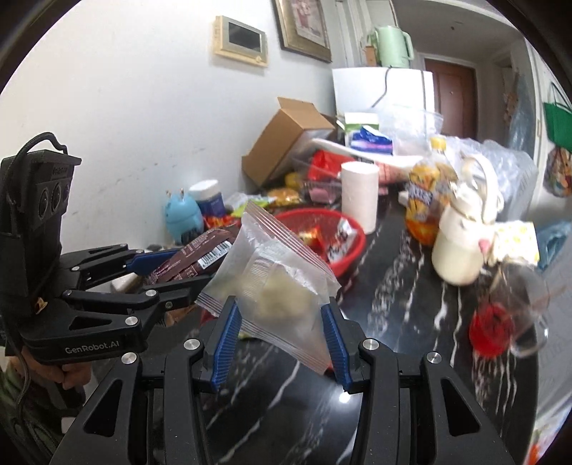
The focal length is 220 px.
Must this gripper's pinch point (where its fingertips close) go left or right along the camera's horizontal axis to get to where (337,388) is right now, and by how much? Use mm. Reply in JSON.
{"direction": "right", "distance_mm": 60}

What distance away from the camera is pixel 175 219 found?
0.421 m

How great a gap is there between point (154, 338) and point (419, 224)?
1.625 feet

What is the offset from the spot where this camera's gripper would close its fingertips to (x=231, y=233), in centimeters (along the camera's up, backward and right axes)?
(4.5, -4.2, -4.0)

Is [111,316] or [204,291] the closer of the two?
[111,316]

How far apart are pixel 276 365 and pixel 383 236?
31.8 centimetres

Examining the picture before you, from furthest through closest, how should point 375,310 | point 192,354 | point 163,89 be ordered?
point 163,89 > point 375,310 > point 192,354

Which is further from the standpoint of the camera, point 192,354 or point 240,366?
point 240,366

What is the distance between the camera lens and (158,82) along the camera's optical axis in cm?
34.0

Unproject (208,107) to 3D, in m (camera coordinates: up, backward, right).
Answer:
(0.364, -0.481, -0.194)

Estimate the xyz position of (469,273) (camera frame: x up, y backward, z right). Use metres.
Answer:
(-0.045, -0.241, 0.284)

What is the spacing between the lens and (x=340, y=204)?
54.5 cm

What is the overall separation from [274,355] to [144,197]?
413mm

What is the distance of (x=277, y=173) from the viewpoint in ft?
2.085

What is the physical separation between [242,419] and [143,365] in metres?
0.179

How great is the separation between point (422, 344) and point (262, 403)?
0.666 ft

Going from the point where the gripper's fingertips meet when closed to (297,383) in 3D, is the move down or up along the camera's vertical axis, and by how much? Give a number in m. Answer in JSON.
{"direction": "down", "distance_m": 0.117}

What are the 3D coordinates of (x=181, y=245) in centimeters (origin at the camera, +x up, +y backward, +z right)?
(-0.3, -45.7, -22.5)

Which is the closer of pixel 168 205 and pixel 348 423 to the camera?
pixel 348 423

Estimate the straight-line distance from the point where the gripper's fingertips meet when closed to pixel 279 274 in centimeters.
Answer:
2.1

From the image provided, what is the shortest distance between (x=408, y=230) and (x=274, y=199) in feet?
1.075

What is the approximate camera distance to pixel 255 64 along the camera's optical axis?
533 mm

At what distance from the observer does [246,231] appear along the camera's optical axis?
13.1cm

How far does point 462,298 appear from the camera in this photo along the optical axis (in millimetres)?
248

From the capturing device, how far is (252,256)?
12.6 centimetres

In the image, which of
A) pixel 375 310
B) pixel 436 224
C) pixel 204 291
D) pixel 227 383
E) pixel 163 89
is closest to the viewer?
pixel 204 291

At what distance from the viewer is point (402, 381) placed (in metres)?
0.061
